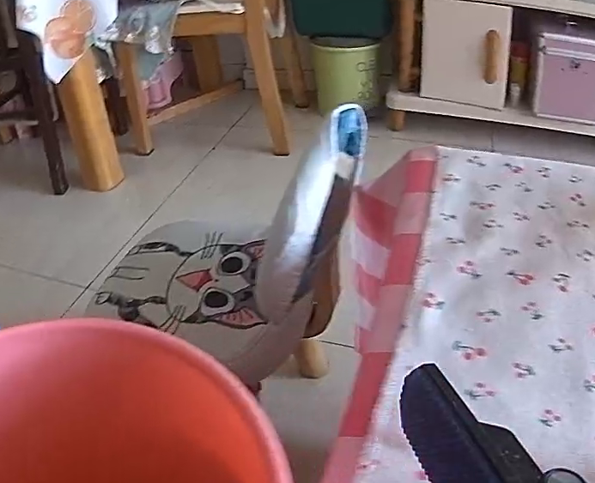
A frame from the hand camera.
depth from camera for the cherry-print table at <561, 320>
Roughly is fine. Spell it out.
One foot

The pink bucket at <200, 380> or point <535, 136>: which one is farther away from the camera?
Point <535, 136>

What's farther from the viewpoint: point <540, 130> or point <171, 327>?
Point <540, 130>

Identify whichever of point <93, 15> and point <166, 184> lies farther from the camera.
Point <166, 184>

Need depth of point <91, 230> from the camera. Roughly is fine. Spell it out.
Four feet

